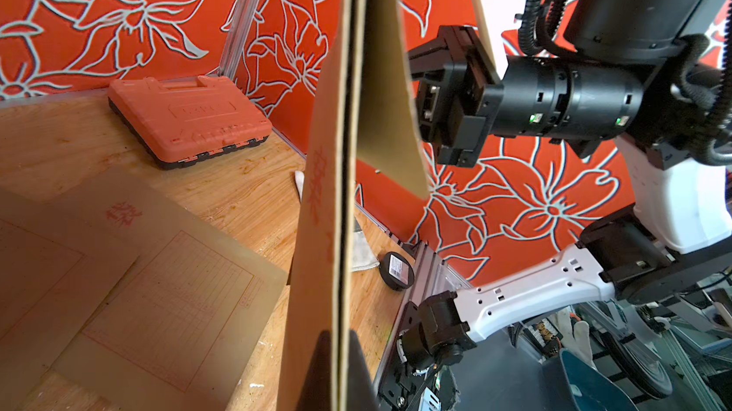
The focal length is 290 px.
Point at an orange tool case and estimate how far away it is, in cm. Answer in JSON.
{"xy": [194, 121], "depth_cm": 57.3}
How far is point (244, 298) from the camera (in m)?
0.45
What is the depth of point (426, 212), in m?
0.77
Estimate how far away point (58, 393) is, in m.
0.29
